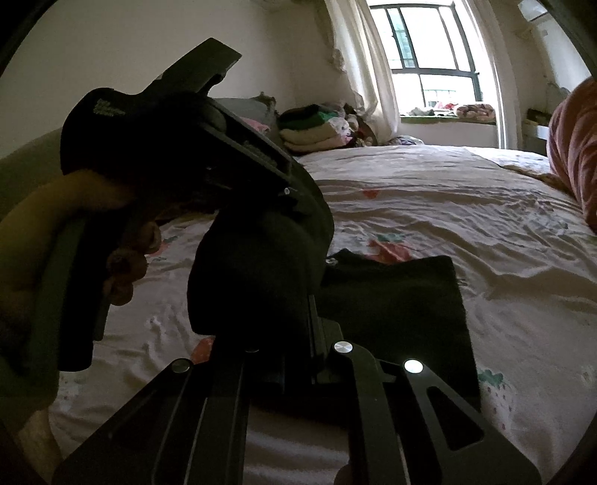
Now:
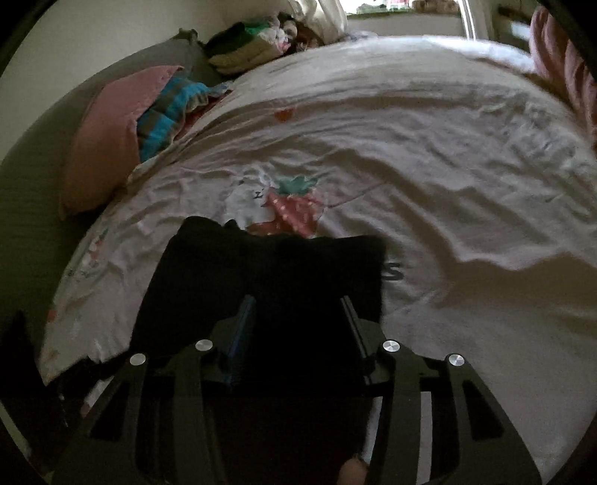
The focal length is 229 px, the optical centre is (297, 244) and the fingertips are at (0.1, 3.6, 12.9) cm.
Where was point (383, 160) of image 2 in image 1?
[448, 229]
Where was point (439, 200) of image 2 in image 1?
[481, 250]
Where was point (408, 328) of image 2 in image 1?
[476, 307]
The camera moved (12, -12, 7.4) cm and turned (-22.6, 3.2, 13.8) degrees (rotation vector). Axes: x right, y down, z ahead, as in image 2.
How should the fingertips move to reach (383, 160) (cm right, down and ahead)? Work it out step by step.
Match in image 1: (448, 229)
Lens distortion: too large to triangulate
Estimated depth: about 22.6 cm
Right of the camera: about 9.4 cm
Down from the camera: about -9.2 cm
Offset = (right, down, depth) - fingertips = (9.4, -9.2, 22.6) - (0.1, 3.6, 12.9) = (9.3, -12.8, 9.7) cm
Would closing now pinch that exact spot? no
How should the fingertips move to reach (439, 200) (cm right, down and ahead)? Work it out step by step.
Match in image 1: (481, 250)
Lens distortion: too large to triangulate
Estimated depth: about 17.6 cm
Right of the camera: about 12.9 cm
Down from the camera: about -4.0 cm
Offset = (right, down, depth) - fingertips = (12.9, -4.0, 17.6) - (0.1, 3.6, 12.9) = (12.8, -7.6, 4.7) cm
Would closing now pinch that exact spot? no
